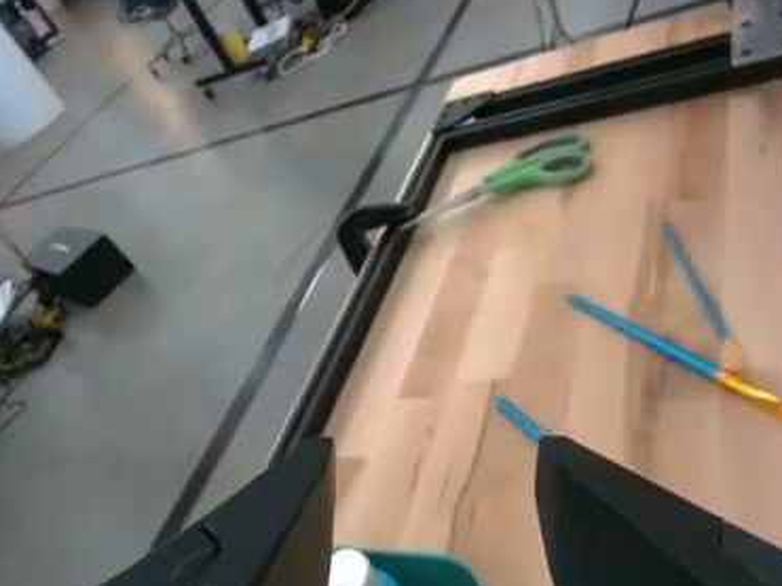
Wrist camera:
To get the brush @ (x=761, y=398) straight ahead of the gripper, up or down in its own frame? down
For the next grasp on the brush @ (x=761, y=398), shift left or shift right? right
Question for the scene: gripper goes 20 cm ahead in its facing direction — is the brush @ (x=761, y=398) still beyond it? yes
